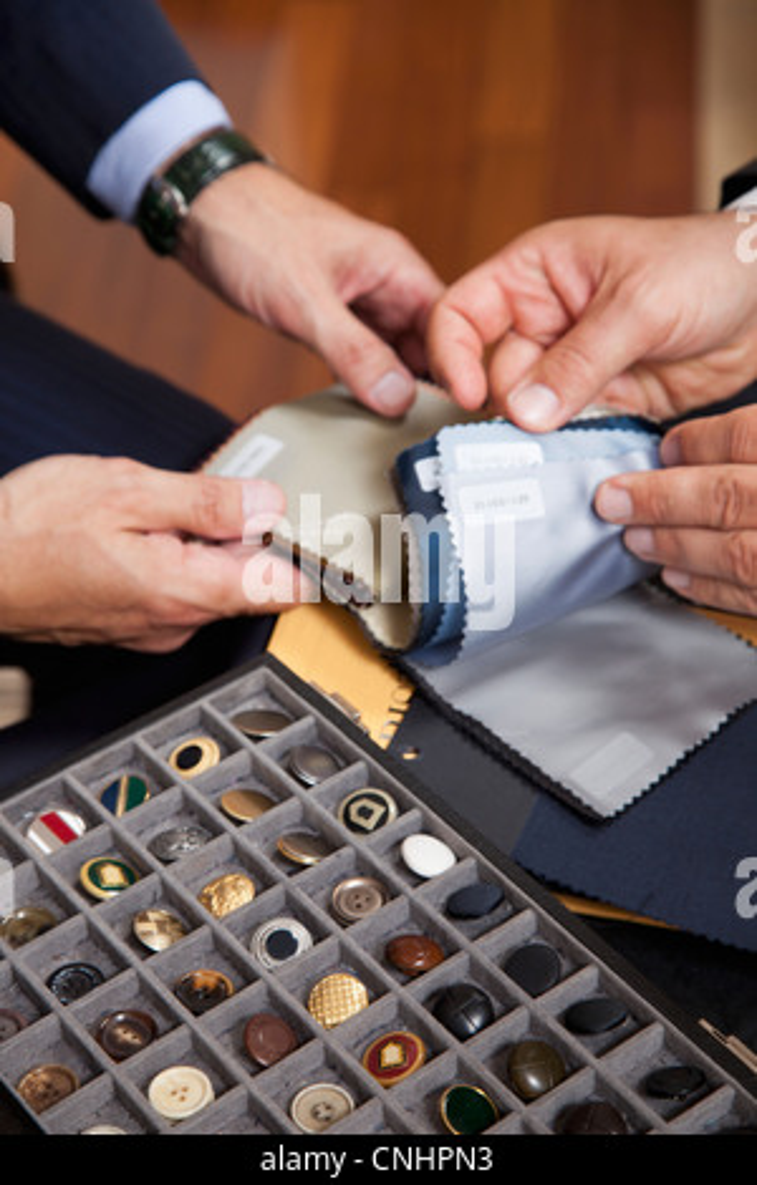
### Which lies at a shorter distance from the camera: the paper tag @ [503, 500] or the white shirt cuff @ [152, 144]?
The closer one is the paper tag.

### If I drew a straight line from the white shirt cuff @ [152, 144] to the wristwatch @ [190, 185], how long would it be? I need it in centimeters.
It's about 2.8 cm.

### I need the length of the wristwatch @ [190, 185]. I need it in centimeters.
My estimate is 6.9 cm.

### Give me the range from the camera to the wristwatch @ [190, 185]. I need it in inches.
Depth: 39.9 in.

